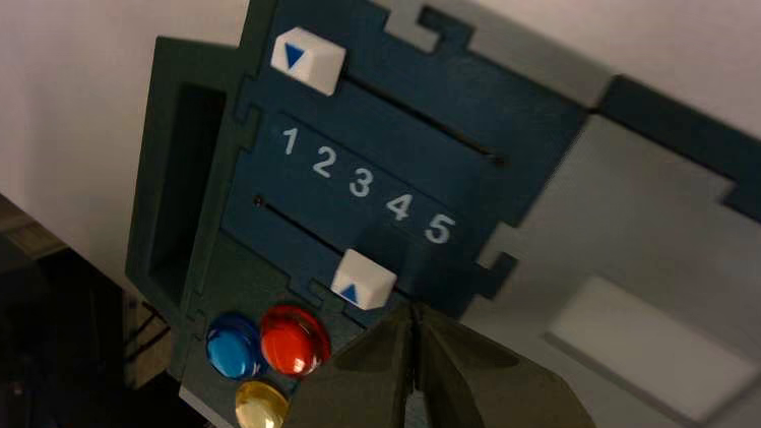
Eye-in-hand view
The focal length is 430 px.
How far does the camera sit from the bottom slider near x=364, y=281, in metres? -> 0.140 metres.
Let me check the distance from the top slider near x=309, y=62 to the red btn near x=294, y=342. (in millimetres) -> 102 millimetres.
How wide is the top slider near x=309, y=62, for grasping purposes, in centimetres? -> 2.0 centimetres.
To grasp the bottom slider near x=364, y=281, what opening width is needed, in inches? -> 0.8 inches.
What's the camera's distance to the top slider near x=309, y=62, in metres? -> 0.123 metres.
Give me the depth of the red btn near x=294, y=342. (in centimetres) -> 16.9 centimetres.
